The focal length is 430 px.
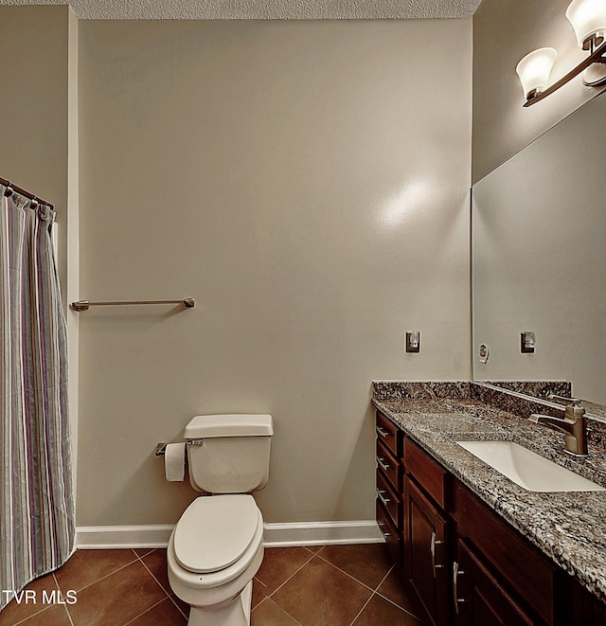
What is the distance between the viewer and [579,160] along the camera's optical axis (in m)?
1.51

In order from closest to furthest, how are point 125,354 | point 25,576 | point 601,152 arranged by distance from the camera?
point 601,152
point 25,576
point 125,354

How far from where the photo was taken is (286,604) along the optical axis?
1790 millimetres

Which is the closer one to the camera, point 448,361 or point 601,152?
point 601,152

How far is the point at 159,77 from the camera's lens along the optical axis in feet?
7.42

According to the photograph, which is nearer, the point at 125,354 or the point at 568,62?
the point at 568,62

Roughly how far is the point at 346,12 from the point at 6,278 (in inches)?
81.4

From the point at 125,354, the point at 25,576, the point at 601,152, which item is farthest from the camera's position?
the point at 125,354

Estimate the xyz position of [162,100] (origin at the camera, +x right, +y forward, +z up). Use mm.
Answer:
(-738, 2260, 1114)

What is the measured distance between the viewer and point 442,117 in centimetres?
230

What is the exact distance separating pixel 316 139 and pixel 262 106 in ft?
1.10

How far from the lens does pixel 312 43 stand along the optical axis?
89.7 inches

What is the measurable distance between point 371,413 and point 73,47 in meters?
2.45

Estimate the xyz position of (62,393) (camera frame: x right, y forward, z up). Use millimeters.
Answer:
(-1143, 2049, -383)

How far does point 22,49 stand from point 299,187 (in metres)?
1.57

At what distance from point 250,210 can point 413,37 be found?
1266 mm

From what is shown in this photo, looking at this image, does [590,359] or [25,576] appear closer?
[590,359]

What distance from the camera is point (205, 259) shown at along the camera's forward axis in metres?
2.26

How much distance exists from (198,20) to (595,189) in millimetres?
2066

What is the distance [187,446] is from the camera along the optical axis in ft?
6.70

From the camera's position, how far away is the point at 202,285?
88.7 inches

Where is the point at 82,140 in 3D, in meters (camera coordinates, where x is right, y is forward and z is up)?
(-1.15, 2.25, 0.90)

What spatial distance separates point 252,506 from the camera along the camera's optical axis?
185cm
